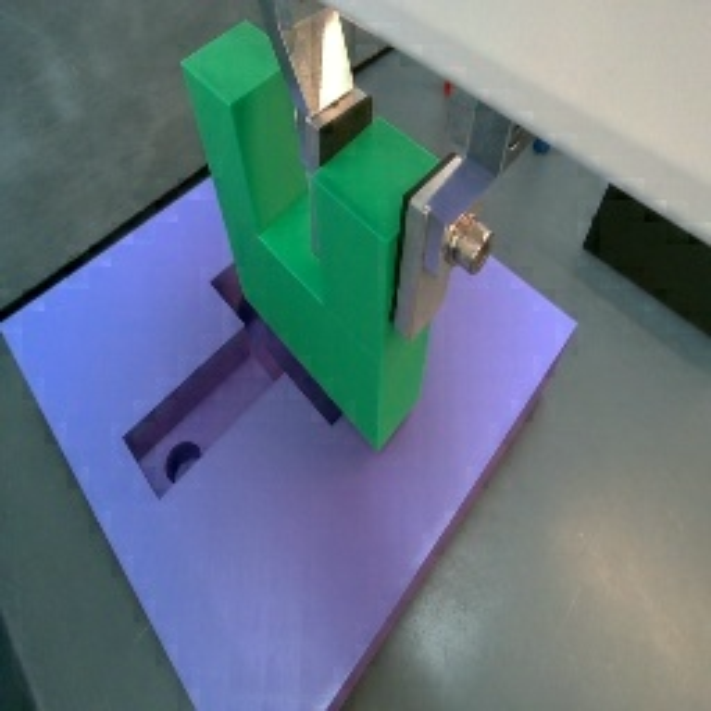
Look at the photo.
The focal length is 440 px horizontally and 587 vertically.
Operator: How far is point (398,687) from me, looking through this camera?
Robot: 8.2 inches
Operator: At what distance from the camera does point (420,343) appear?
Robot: 6.8 inches
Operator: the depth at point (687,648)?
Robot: 8.5 inches
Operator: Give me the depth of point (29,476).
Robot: 10.1 inches
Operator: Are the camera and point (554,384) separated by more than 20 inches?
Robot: no
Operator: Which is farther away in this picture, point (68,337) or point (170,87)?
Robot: point (170,87)
